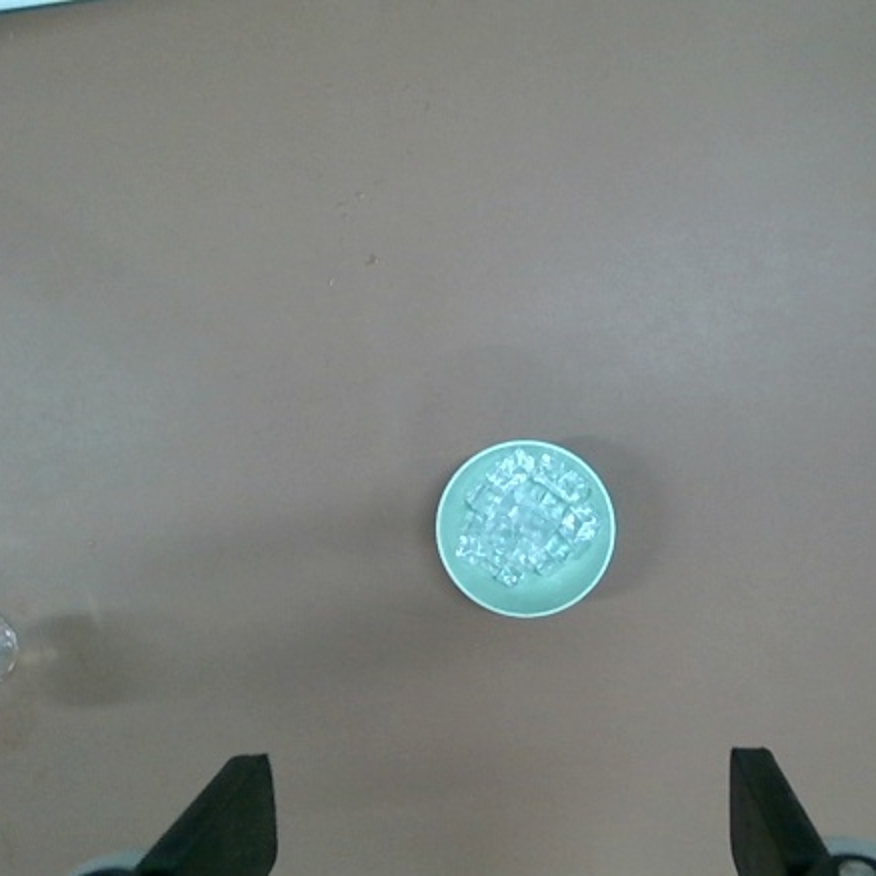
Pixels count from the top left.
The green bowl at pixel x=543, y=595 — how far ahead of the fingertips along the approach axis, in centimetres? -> 43.3
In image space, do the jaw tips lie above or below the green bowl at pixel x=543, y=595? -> below
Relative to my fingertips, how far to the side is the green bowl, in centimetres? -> 0.6 to the right
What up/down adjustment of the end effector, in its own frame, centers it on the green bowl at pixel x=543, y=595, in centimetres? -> 7.8 down
